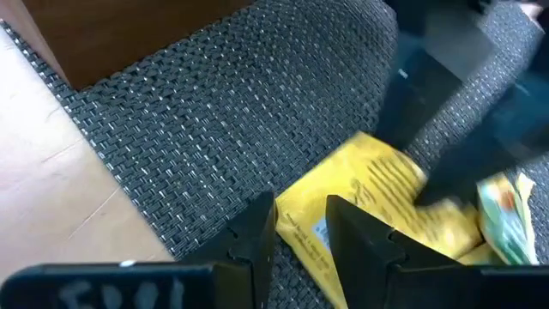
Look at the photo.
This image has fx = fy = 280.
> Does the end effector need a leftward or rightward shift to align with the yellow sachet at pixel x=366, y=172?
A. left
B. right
B.
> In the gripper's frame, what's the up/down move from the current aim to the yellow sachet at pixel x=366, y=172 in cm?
0.9 centimeters up.
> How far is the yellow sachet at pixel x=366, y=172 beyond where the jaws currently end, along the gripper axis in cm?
1.1 centimeters.
